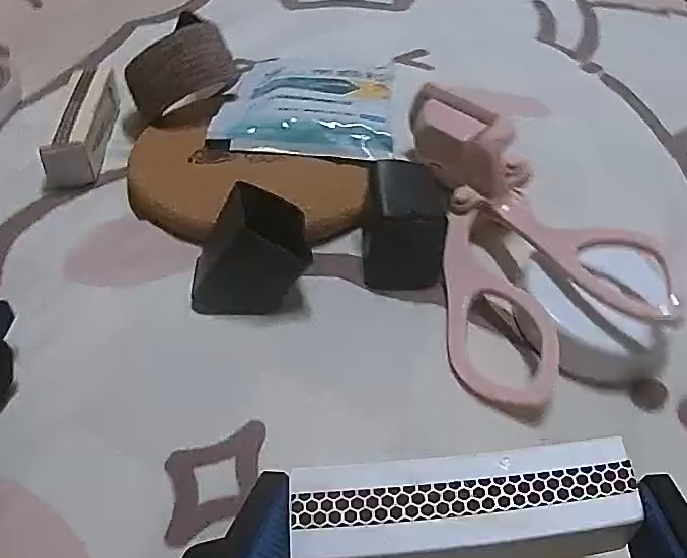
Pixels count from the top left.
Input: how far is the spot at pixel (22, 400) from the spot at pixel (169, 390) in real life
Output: Straight line: 4.1 centimeters.
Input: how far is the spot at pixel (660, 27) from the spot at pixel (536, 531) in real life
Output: Straight line: 44.4 centimeters.
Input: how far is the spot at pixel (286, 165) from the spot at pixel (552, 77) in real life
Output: Straight line: 17.3 centimeters.
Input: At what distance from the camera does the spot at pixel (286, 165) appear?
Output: I'd estimate 21.5 centimeters.
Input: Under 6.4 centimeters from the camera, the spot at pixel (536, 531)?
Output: No.
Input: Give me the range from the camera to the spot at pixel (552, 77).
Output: 30.8 centimeters, roughly.
